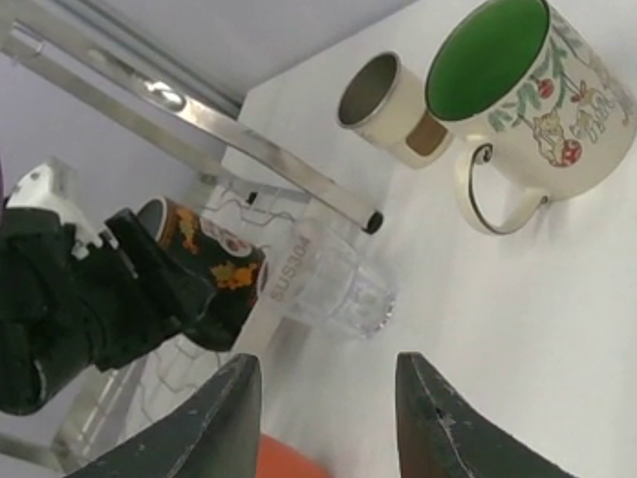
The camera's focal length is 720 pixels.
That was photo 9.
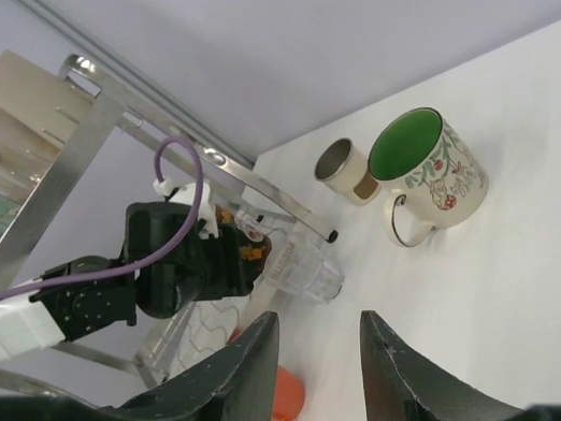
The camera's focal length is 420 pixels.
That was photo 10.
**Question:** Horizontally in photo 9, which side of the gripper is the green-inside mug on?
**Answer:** Right.

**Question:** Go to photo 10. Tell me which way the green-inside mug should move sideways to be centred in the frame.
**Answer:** Left.

